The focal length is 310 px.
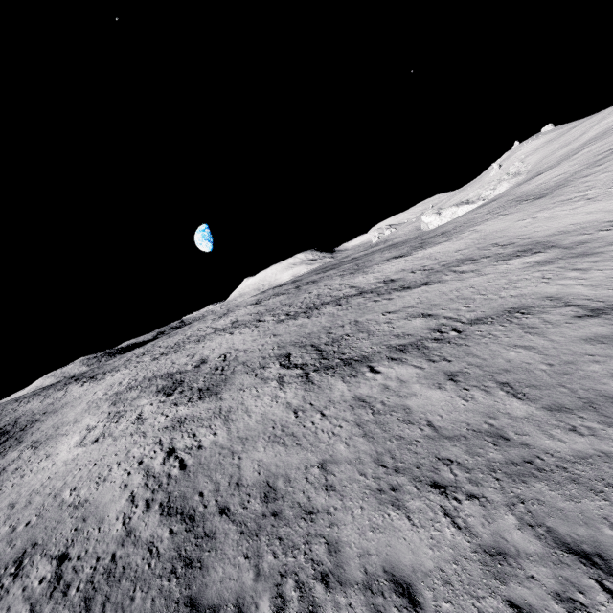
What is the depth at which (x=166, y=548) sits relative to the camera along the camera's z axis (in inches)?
423

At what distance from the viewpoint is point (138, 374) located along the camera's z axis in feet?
147

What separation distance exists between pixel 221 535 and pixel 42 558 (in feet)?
28.0

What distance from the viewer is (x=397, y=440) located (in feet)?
39.0

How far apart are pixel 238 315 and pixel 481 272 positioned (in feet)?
144

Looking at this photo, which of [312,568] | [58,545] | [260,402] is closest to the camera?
[312,568]

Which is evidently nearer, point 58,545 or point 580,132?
point 58,545

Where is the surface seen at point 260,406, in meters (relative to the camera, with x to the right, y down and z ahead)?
(-2.78, 5.98, 18.31)

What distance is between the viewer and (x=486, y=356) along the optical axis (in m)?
15.1

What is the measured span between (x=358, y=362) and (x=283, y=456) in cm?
793

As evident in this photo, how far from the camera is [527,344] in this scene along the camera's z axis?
585 inches

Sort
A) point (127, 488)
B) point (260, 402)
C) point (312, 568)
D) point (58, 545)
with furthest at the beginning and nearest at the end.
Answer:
1. point (260, 402)
2. point (127, 488)
3. point (58, 545)
4. point (312, 568)

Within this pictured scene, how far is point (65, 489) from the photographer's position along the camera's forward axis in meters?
17.5

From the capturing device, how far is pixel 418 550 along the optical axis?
798 cm

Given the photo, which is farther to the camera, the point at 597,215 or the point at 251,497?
the point at 597,215

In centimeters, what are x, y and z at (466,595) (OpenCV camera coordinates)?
(356, 641, 680)

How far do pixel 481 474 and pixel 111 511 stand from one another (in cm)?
1535

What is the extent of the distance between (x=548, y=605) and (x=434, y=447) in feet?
15.9

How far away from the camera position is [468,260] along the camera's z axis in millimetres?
31016

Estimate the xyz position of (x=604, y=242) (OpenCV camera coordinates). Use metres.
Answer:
(21.54, -4.60, 22.12)

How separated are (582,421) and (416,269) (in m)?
27.7

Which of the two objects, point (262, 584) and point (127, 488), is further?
point (127, 488)

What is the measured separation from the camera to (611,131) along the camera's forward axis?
54.8 metres
